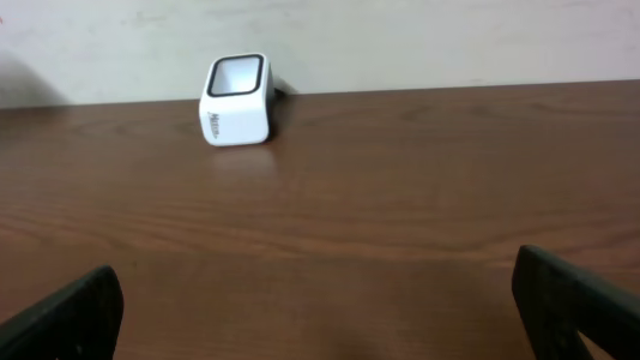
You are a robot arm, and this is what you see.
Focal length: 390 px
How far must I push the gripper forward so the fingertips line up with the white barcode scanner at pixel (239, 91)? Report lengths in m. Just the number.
0.414
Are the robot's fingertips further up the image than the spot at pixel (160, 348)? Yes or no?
Yes.
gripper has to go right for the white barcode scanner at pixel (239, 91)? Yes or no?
No.
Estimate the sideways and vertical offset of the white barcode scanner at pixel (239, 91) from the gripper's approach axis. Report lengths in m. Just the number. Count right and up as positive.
-0.089, -0.071
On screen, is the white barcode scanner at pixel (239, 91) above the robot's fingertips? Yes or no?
Yes.
